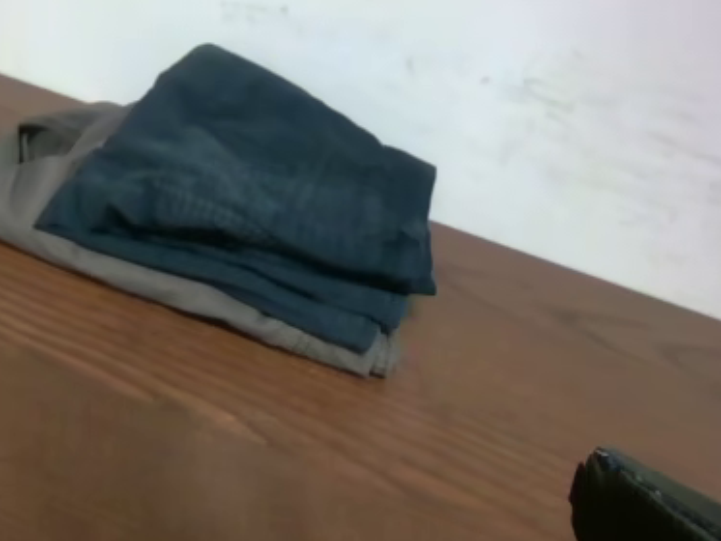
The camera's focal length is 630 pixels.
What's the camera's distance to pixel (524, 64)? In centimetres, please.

~54.3 centimetres

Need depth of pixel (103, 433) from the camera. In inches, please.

~11.5 inches

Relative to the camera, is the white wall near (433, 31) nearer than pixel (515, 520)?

no

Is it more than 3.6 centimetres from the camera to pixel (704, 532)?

yes

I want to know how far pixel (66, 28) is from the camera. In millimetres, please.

~560 millimetres

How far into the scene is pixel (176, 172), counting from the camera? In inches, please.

~14.6 inches

